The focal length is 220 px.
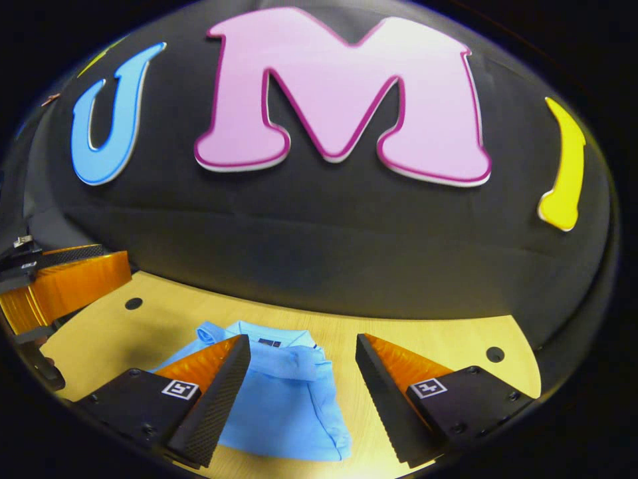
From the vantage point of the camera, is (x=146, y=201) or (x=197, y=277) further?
(x=197, y=277)

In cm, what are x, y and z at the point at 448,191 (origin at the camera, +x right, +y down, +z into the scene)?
(16.0, -6.8, 22.2)

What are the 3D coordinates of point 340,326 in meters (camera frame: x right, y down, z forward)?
(0.045, 0.192, 0.382)

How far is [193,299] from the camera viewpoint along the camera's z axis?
0.410m

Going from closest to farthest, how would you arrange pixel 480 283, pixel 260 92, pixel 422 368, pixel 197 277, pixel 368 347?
pixel 422 368 < pixel 368 347 < pixel 260 92 < pixel 480 283 < pixel 197 277

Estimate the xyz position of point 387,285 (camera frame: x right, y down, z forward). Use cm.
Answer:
(11.5, 8.5, 33.2)

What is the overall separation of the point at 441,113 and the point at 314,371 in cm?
42.0

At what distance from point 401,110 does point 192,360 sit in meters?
0.299

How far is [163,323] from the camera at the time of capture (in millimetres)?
317

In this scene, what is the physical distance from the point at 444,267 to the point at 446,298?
99mm

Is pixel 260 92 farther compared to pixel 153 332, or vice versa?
pixel 153 332

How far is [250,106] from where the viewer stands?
0.601 ft

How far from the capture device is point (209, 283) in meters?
0.407

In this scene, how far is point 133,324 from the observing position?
0.934 ft

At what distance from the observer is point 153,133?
193 mm

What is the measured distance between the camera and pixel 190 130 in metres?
0.197

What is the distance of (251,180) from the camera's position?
241 mm

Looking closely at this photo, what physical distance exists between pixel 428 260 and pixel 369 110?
241 millimetres

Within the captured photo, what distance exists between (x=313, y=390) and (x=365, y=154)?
1.175ft

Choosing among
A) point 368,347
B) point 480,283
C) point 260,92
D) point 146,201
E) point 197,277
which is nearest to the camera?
point 368,347

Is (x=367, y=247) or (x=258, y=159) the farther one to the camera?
(x=367, y=247)

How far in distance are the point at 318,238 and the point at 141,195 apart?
0.308 m

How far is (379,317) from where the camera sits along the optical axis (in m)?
0.398
